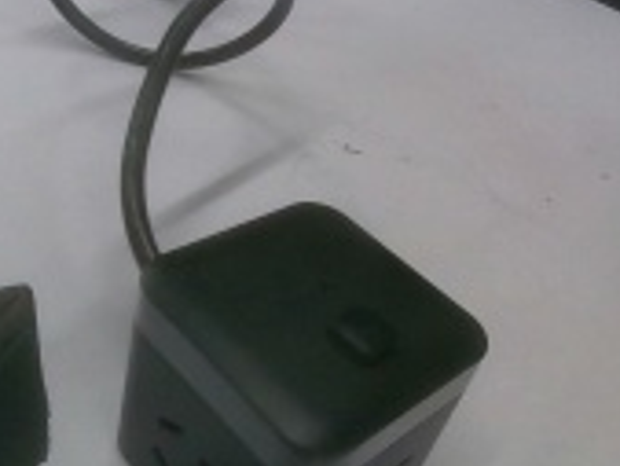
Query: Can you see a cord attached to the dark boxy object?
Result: Yes, a thick grey cord comes out of its back corner.
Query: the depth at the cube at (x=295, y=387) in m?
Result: Approx. 0.147 meters.
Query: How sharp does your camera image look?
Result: Soft and slightly blurry
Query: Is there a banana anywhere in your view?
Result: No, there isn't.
